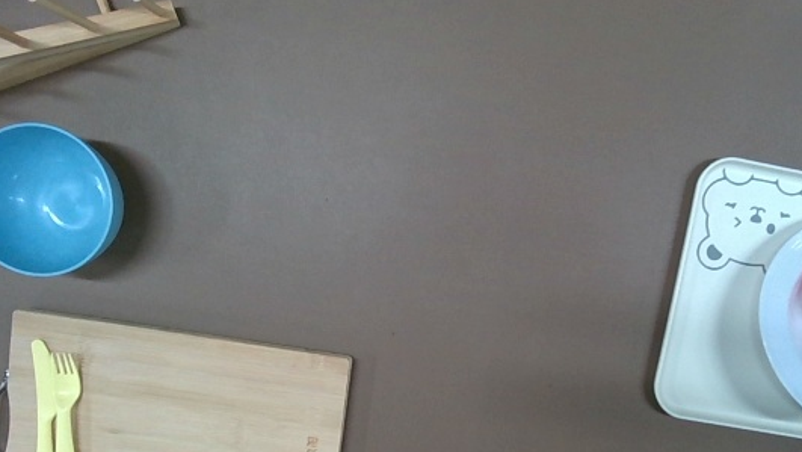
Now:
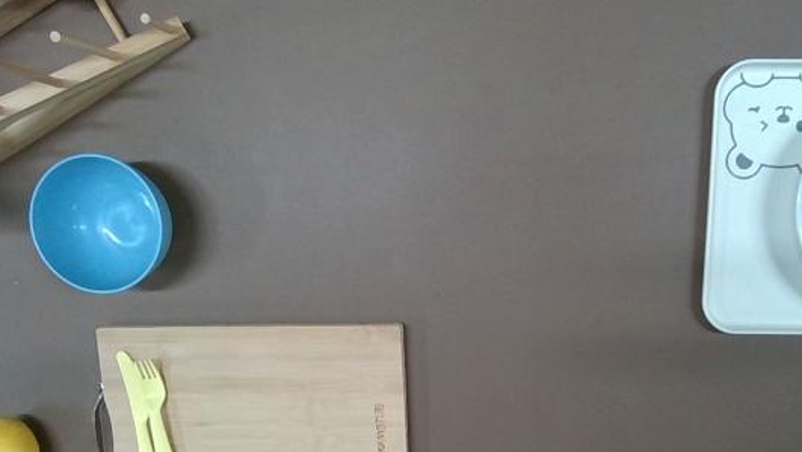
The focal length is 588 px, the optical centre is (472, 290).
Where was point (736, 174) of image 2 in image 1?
[705, 264]
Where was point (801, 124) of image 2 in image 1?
[771, 227]
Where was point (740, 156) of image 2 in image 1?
[711, 247]
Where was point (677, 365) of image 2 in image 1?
[621, 440]
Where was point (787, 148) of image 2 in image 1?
[755, 248]
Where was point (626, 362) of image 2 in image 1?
[571, 430]
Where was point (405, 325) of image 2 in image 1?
[355, 360]
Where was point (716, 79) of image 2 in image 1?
[700, 169]
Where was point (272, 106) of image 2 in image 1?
[255, 111]
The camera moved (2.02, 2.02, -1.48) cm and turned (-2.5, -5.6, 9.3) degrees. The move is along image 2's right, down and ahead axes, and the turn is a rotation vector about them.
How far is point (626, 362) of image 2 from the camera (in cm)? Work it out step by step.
Same point in image 1: (571, 430)
Lens distortion: small
With the camera's turn undone = (571, 430) rotated by (2.5, 5.6, -9.3) degrees = (650, 383)
Shift in x = 650 − 626 = 24 px
Pixels from centre = 650 − 472 = 178 px
Depth = (focal length × move right − pixels from centre × move ahead) / shift = (588 × 2.02 − 178 × (-1.48)) / 24 = (1187.76 − (-263.44)) / 24 = 1451.2 / 24 = 60.5 cm
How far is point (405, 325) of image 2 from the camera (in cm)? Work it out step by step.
Same point in image 1: (355, 360)
Lens distortion: small
With the camera's turn undone = (355, 360) rotated by (2.5, 5.6, -9.3) degrees = (424, 346)
Shift in y = 346 − 325 = 21 px
Pixels from centre = 346 − 290 = 56 px
Depth = (focal length × move down − pixels from centre × move ahead) / shift = (588 × 2.02 − 56 × (-1.48)) / 21 = (1187.76 − (-82.88)) / 21 = 1270.64 / 21 = 60.5 cm
